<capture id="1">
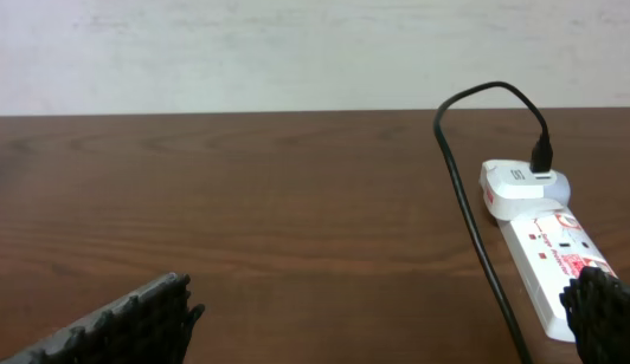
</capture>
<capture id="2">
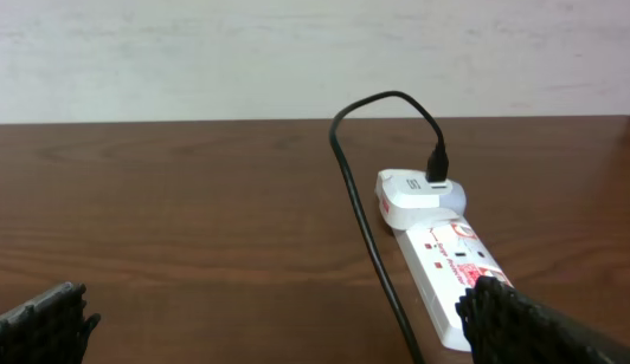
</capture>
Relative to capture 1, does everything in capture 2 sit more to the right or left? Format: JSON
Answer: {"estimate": "left"}
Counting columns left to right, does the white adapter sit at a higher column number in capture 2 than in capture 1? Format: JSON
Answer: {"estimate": "no"}
